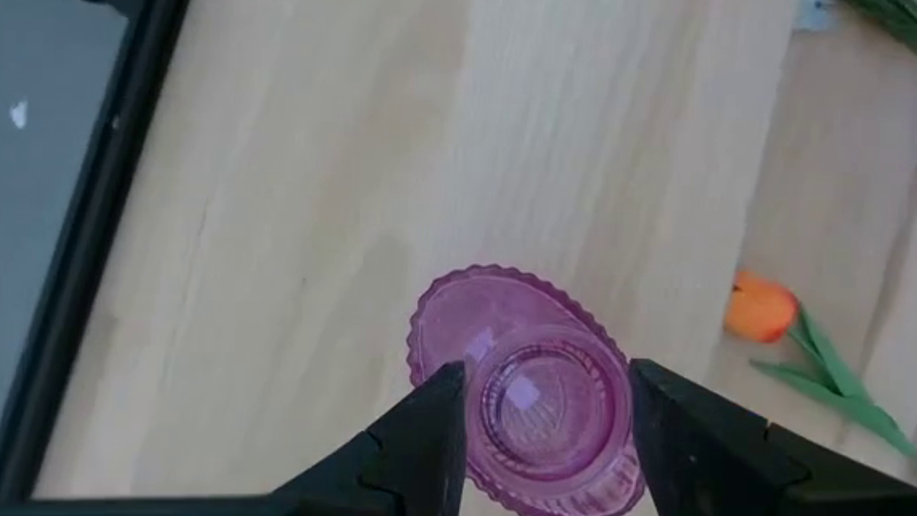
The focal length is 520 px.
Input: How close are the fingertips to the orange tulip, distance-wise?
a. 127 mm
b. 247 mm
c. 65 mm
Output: b
